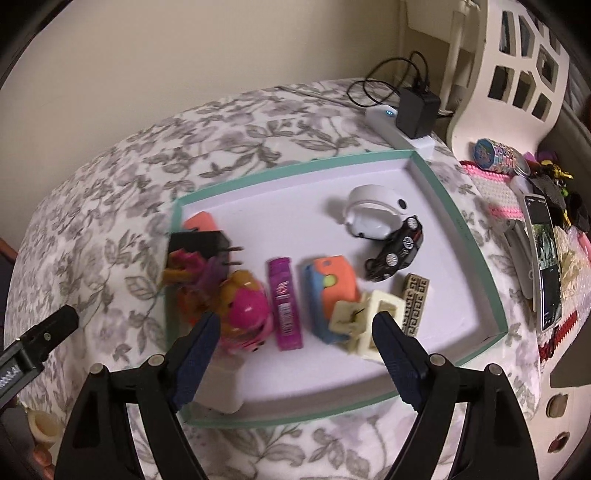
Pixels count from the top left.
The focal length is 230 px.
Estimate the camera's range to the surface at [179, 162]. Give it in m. 0.305 metres
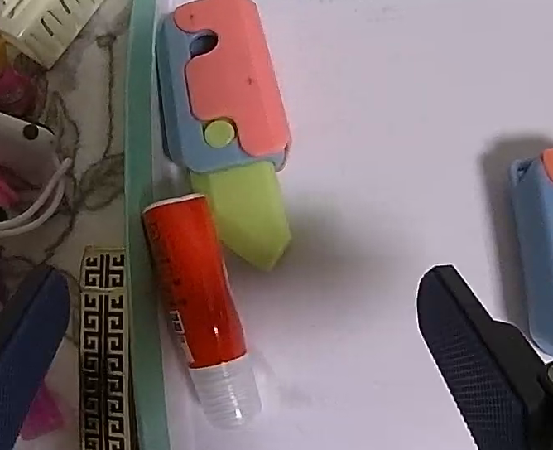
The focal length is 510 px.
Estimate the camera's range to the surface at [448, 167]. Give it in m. 0.174 metres
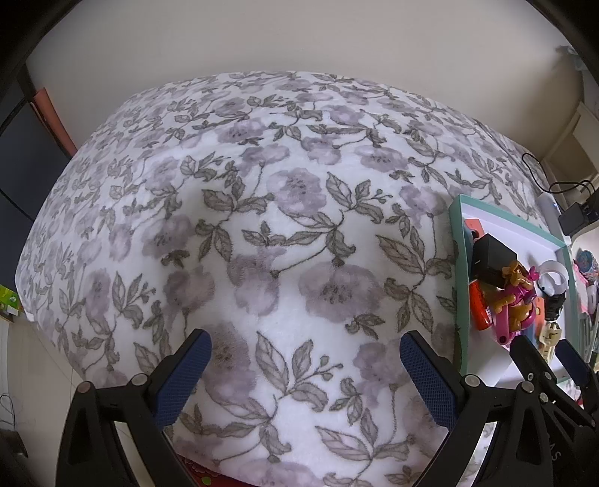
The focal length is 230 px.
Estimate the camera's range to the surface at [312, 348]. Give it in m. 0.190 metres
